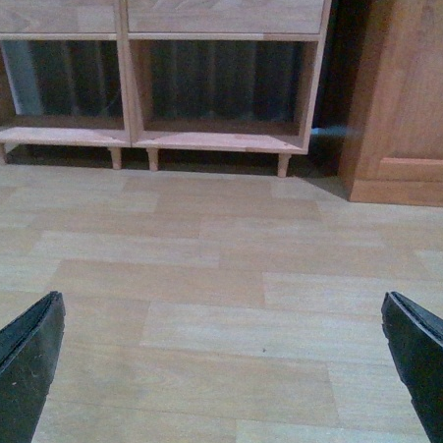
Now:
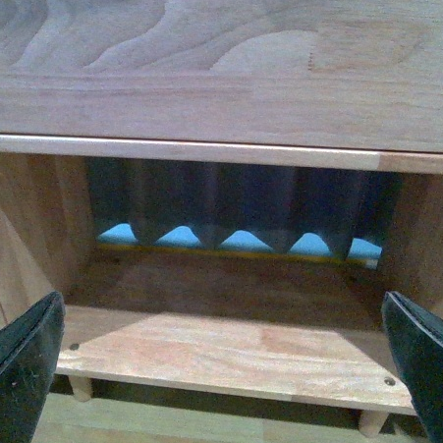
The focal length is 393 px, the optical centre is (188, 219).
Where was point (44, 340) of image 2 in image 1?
on the gripper
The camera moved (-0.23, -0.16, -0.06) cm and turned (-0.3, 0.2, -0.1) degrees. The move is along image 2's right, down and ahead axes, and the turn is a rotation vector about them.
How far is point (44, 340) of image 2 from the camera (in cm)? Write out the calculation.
In image 1: it moves with the camera, so can't triangulate
Depth by eye: about 8.9 cm
